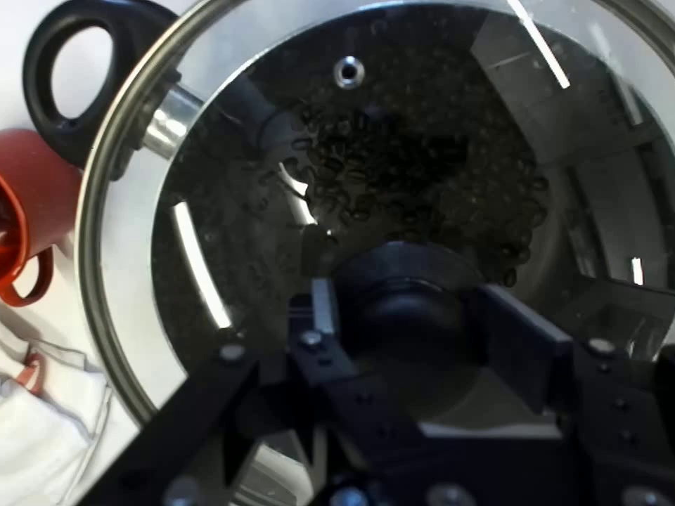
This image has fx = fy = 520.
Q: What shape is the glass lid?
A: The glass lid is round.
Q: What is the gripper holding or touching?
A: It appears to be gripping the black knob on top of the glass lid.
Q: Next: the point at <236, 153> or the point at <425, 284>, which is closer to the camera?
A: the point at <425, 284>
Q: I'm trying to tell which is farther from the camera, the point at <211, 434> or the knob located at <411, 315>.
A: the knob located at <411, 315>
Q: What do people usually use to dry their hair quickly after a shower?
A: A hair dryer.
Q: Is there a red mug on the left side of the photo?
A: Yes, there is.
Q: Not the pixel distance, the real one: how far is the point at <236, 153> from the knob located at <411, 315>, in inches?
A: 3.7 inches
